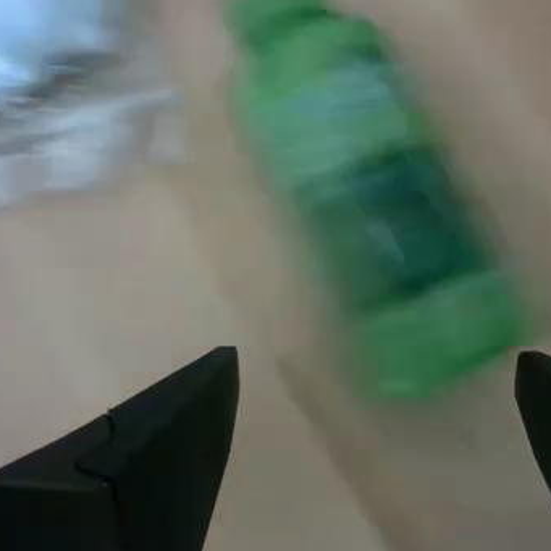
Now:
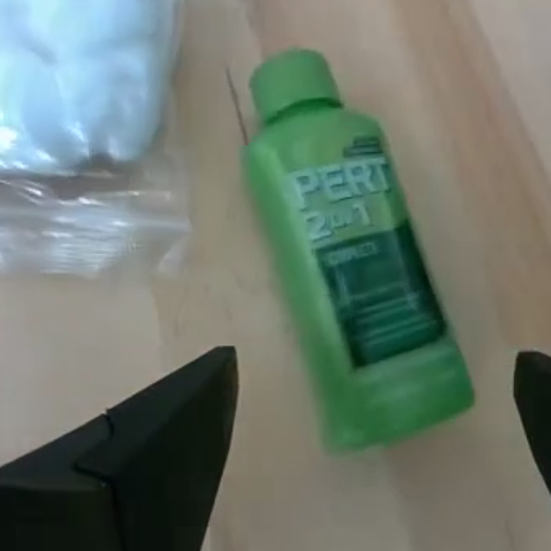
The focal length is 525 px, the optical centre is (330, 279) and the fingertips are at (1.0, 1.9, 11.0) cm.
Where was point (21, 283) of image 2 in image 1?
[27, 203]
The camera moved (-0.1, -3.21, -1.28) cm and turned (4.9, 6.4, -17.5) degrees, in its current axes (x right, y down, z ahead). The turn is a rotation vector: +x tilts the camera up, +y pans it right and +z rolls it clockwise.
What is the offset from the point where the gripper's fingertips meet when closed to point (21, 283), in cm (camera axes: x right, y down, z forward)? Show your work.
Match in image 1: (27, 203)
Lens distortion: small
Corrected for the turn = (27, 203) rotated by (-4.9, -6.4, 17.5) degrees = (-17, 143)
Parallax in y = 143 − 283 = -140 px
Pixels from centre = 143 − 279 = -136 px
Depth = (focal length × move down − pixels from centre × move ahead) ÷ parallax = (525 × (-3.21) − (-136) × (-1.28)) ÷ (-140) = (-1685.25 − 174.08) ÷ (-140) = -1859.33 ÷ (-140) = 13.3 cm
Right of the camera = (x − centre x) × depth ÷ focal length = (21 − 330) × 13.3 ÷ 525 = -7.8 cm
Down from the camera = (y − centre y) × depth ÷ focal length = (283 − 279) × 13.3 ÷ 525 = 0.1 cm
Offset = (right, down, depth) − fingertips = (-7.8, 0.1, 13.3) − (1.0, 1.9, 11.0) = (-8.8, -1.8, 2.3) cm
Between the fingers? no
